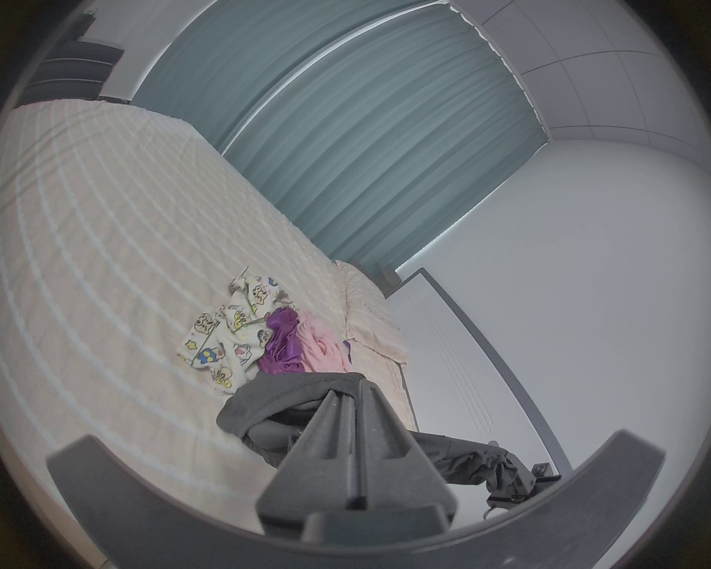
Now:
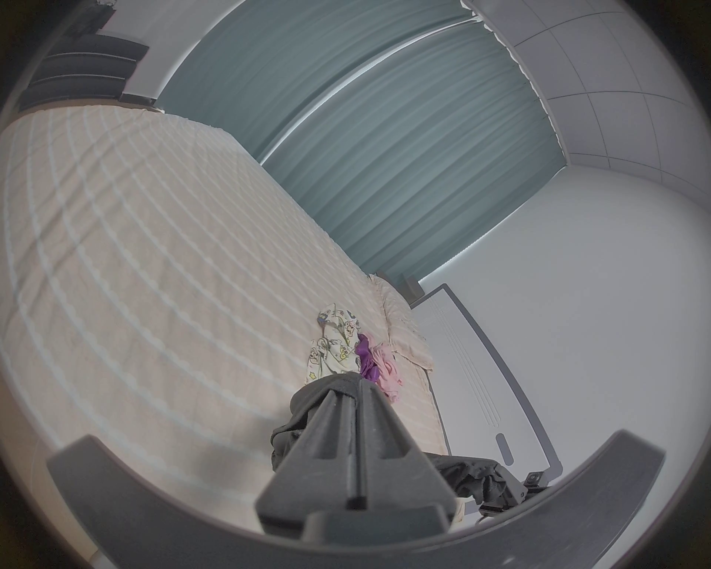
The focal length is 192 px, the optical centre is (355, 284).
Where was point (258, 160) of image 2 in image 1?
[217, 149]
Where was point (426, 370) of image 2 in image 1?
[399, 364]
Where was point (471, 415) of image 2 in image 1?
[455, 417]
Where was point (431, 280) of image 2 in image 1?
[409, 267]
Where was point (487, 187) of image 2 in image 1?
[462, 163]
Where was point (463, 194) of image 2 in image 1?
[436, 171]
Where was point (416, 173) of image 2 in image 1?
[383, 152]
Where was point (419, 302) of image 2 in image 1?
[394, 290]
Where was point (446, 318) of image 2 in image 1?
[423, 304]
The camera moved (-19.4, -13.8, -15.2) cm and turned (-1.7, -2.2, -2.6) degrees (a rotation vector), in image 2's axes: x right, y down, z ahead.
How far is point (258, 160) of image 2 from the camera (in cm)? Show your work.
In image 1: (217, 149)
Lens distortion: too large to triangulate
Depth by eye ≈ 131.1 cm
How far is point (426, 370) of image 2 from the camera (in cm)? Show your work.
In image 1: (399, 364)
Lens distortion: too large to triangulate
Depth by eye ≈ 110.9 cm
